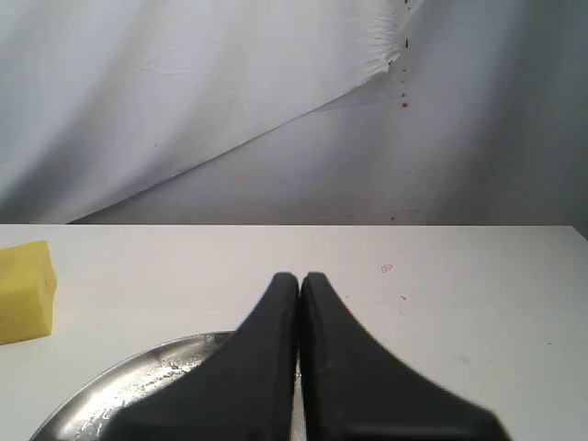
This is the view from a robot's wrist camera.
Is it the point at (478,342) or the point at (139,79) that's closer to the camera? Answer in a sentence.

It looks like the point at (478,342) is nearer.

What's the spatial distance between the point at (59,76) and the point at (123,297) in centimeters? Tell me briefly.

Best guess: 46.4 centimeters.

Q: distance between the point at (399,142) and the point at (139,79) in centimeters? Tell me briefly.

About 49.3 centimeters apart.

